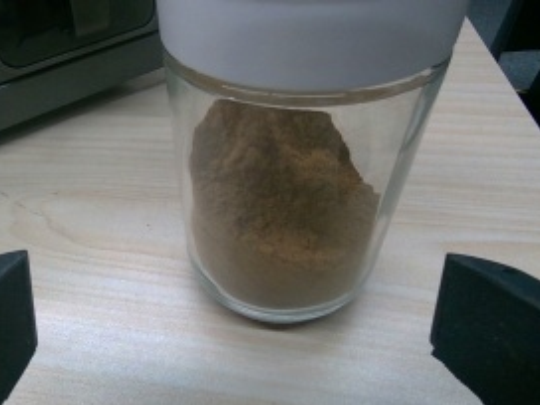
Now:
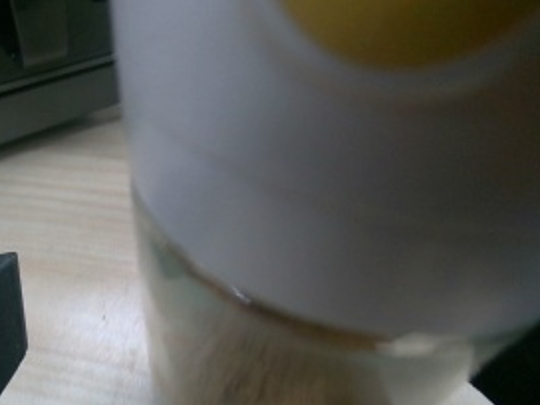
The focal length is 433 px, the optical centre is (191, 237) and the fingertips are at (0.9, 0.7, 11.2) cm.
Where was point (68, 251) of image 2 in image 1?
[117, 182]
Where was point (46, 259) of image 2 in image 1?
[100, 188]
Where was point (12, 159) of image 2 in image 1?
[67, 122]
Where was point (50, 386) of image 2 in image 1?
[110, 270]
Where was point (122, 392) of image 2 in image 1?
[167, 272]
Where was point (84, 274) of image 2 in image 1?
[131, 197]
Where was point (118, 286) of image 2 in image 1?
[159, 204]
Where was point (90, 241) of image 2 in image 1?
[134, 174]
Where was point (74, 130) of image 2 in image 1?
[115, 97]
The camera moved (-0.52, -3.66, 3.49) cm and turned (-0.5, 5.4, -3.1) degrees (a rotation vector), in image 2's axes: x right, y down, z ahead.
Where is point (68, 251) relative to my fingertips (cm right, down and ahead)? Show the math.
In image 1: (117, 182)
Lens distortion: small
With the camera's turn undone = (117, 182) rotated by (0.5, -5.4, 3.1) degrees = (77, 172)
Shift in y = 172 − 251 = -79 px
Pixels from centre = 172 − 237 = -65 px
Depth = (focal length × move down − pixels from centre × move ahead) / shift = (433 × (-3.66) − (-65) × 3.49) / (-79) = (-1584.78 − (-226.85)) / (-79) = -1357.93 / (-79) = 17.2 cm
Right of the camera = (x − centre x) × depth / focal length = (68 − 191) × 17.2 / 433 = -4.9 cm
Down from the camera = (y − centre y) × depth / focal length = (251 − 237) × 17.2 / 433 = 0.6 cm
Offset = (right, down, depth) − fingertips = (-4.9, 0.6, 17.2) − (0.9, 0.7, 11.2) = (-5.8, -0.1, 6.0) cm
Between the fingers? no
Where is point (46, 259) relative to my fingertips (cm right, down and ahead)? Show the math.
In image 1: (100, 188)
Lens distortion: small
With the camera's turn undone = (100, 188) rotated by (0.5, -5.4, 3.1) degrees = (59, 177)
Shift in y = 177 − 259 = -82 px
Pixels from centre = 177 − 237 = -60 px
Depth = (focal length × move down − pixels from centre × move ahead) / shift = (433 × (-3.66) − (-60) × 3.49) / (-82) = (-1584.78 − (-209.4)) / (-82) = -1375.38 / (-82) = 16.8 cm
Right of the camera = (x − centre x) × depth / focal length = (46 − 191) × 16.8 / 433 = -5.6 cm
Down from the camera = (y − centre y) × depth / focal length = (259 − 237) × 16.8 / 433 = 0.9 cm
Offset = (right, down, depth) − fingertips = (-5.6, 0.9, 16.8) − (0.9, 0.7, 11.2) = (-6.5, 0.2, 5.6) cm
Between the fingers? no
